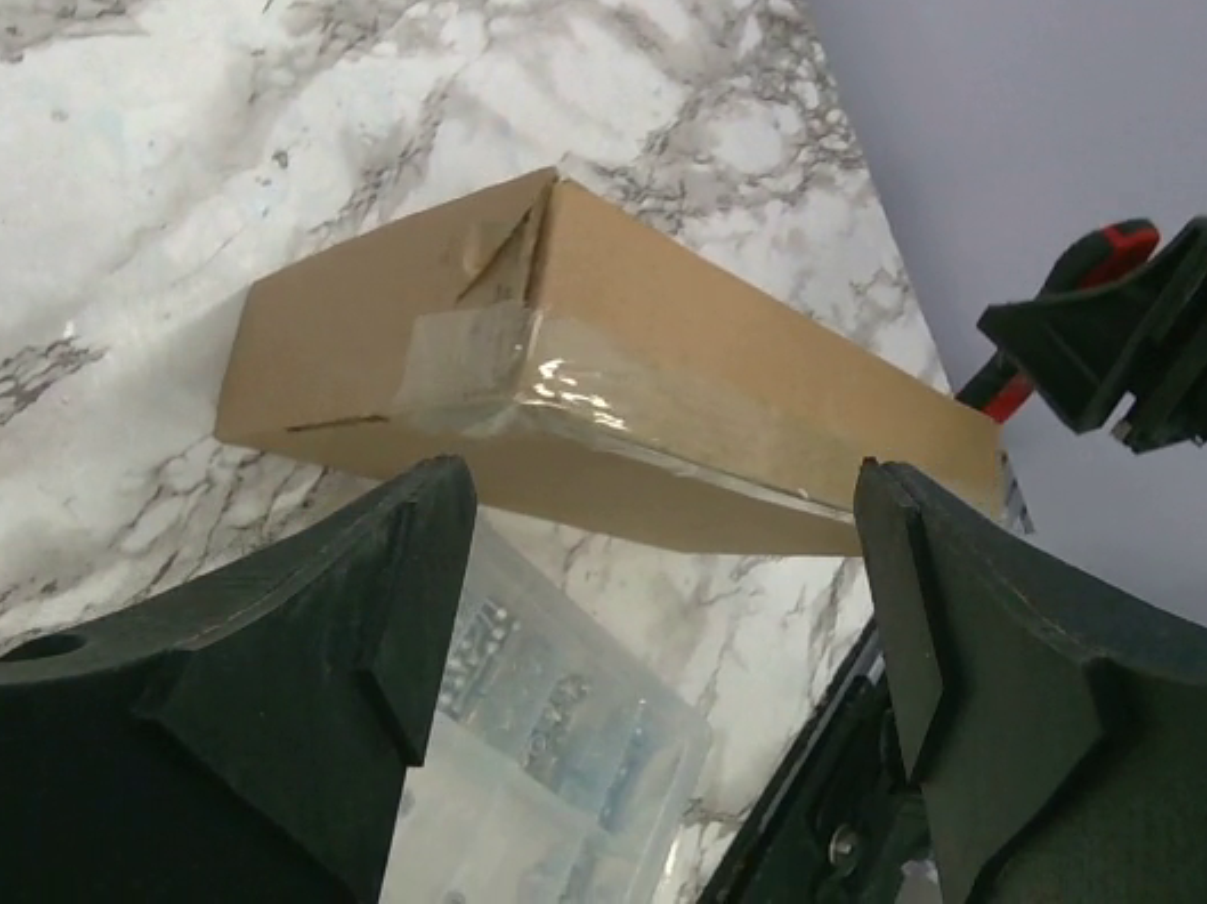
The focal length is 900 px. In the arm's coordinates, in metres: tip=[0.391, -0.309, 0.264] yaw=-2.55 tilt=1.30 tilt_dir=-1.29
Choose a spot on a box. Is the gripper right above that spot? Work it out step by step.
Box: at (624, 391)
Spot straight below the gripper: (159, 559)
Error right in the image ≈ 0.045 m
Error up in the image ≈ 0.035 m
Image right, in the arm's axes = (cos(yaw), sin(yaw)) = (cos(-2.55), sin(-2.55)) = (-0.830, -0.558)
Image up, in the arm's axes = (-sin(yaw), cos(yaw)) = (0.558, -0.830)
Move = error right * image right + error up * image up = 0.045 * (-0.830, -0.558) + 0.035 * (0.558, -0.830) = (-0.018, -0.054) m
Target = tip + move = (0.391, -0.309) + (-0.018, -0.054) = (0.373, -0.363) m
Length of the move = sqrt((-0.018)^2 + (-0.054)^2) = 0.057 m
Lined up (within 0.02 m)? 0.057 >= 0.02, so no
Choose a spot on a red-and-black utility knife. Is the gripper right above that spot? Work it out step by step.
Red-and-black utility knife: at (1112, 252)
Spot straight below the gripper: (159, 559)
Error right in the image ≈ 0.279 m
Error up in the image ≈ 0.134 m
Image right, in the arm's axes = (cos(yaw), sin(yaw)) = (cos(-2.55), sin(-2.55)) = (-0.830, -0.558)
Image up, in the arm's axes = (-sin(yaw), cos(yaw)) = (0.558, -0.830)
Move = error right * image right + error up * image up = 0.279 * (-0.830, -0.558) + 0.134 * (0.558, -0.830) = (-0.157, -0.267) m
Target = tip + move = (0.391, -0.309) + (-0.157, -0.267) = (0.234, -0.576) m
Length of the move = sqrt((-0.157)^2 + (-0.267)^2) = 0.310 m
Lined up (within 0.02 m)? 0.310 >= 0.02, so no
